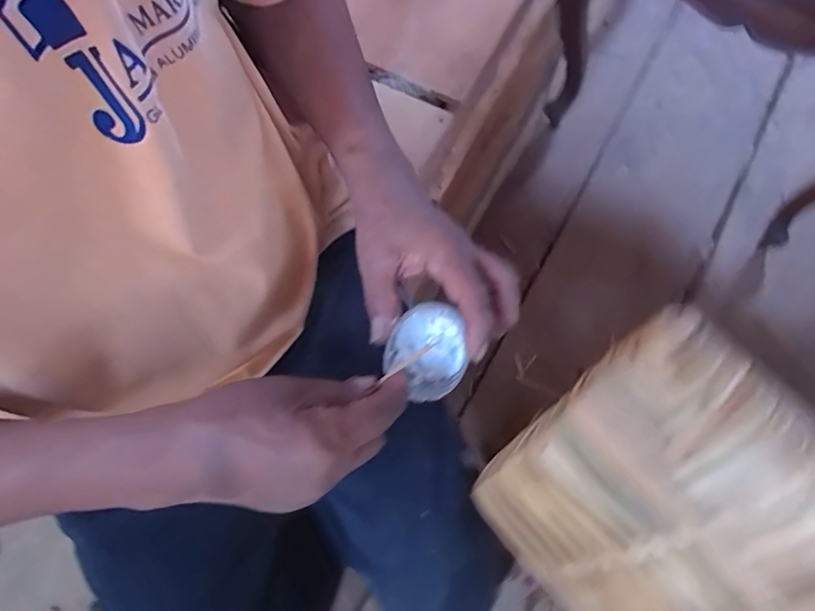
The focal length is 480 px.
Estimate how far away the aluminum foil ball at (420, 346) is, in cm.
32.4
